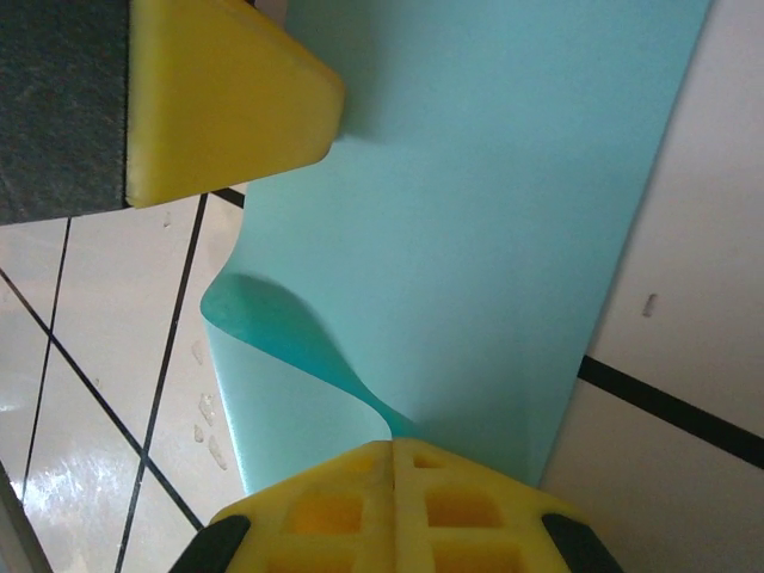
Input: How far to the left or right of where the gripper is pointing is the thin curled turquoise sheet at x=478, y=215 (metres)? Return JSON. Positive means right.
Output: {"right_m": 0.016}
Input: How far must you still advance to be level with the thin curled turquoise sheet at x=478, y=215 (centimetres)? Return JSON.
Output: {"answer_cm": 2.0}
